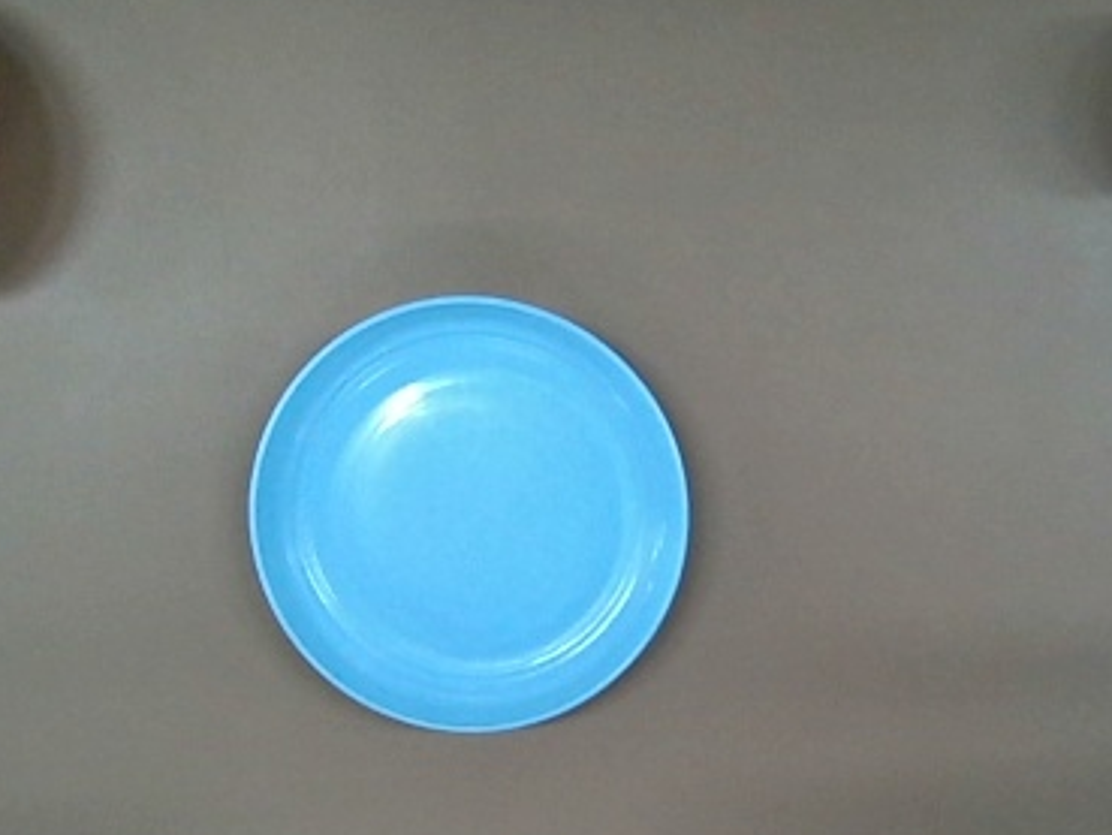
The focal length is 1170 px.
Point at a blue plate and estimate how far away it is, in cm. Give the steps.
Pixel: (471, 492)
Opposite edges: (251, 515), (685, 515)
Size in pixels = 685 − 251 = 434 px
True size ≈ 20.0 cm
Depth = focal length × true size / size in pixels = 1170 × 20.0 / 434 = 53.9 cm
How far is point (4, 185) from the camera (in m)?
0.529
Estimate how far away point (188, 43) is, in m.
0.522
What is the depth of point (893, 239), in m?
0.540
